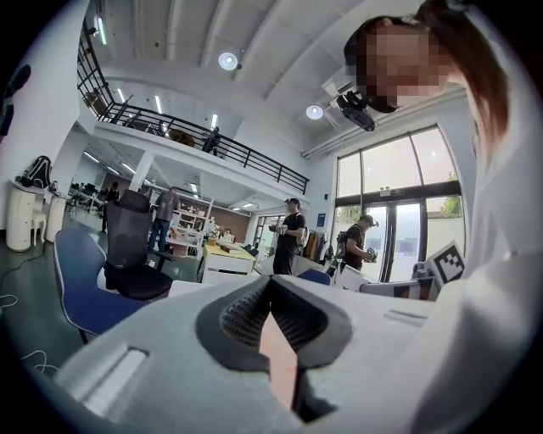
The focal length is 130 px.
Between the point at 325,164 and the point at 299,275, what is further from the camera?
the point at 325,164

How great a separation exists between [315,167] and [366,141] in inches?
84.90

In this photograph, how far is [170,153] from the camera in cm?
258.9

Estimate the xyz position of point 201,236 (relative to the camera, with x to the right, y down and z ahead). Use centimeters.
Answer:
(-173.3, 55.2, 296.6)

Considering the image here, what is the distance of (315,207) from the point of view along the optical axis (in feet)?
14.39

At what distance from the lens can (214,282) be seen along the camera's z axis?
0.83 m

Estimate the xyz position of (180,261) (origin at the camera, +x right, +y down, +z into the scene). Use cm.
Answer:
(-223.6, 117.7, 268.8)

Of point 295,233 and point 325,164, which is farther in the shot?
point 325,164

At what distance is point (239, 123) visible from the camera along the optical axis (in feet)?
14.92

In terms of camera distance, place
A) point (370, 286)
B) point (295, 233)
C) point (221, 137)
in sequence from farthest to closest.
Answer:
point (221, 137)
point (295, 233)
point (370, 286)

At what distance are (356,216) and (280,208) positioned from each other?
3460 millimetres

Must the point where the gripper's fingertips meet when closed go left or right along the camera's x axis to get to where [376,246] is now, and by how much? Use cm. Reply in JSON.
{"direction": "right", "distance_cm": 262.9}

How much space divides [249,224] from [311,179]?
422.6 centimetres

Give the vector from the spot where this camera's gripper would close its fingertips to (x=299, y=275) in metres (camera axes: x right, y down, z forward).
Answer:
(0.295, 0.593, 1.135)

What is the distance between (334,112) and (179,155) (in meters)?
5.02

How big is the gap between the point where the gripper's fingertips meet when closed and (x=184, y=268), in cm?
317.9

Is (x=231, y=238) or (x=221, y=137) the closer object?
(x=221, y=137)

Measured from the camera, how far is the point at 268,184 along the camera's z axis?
3954 millimetres

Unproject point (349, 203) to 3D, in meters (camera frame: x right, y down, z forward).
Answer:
(2.410, -0.316, 3.594)

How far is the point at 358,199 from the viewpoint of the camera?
11.007ft

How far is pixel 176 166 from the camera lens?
3.51m

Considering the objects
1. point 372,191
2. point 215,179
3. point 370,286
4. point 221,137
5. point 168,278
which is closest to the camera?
point 370,286

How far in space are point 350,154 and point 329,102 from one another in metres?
1.93

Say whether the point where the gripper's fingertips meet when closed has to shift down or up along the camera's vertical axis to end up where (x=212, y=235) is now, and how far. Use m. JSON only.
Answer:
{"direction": "down", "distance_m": 0.279}

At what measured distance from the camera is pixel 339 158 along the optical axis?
436.8cm

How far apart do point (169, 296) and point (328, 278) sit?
1.17 m

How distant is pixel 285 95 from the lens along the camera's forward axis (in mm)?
3509
